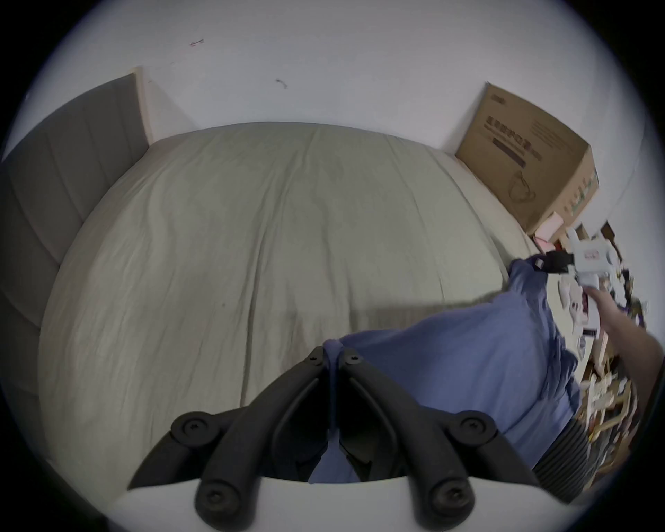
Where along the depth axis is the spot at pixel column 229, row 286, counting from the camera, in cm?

22.0

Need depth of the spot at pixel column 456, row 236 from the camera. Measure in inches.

14.3

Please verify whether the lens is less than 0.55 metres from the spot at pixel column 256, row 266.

yes

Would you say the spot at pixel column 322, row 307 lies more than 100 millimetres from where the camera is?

yes

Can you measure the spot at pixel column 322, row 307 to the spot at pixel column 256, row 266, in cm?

10.1

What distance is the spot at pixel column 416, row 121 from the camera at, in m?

0.698

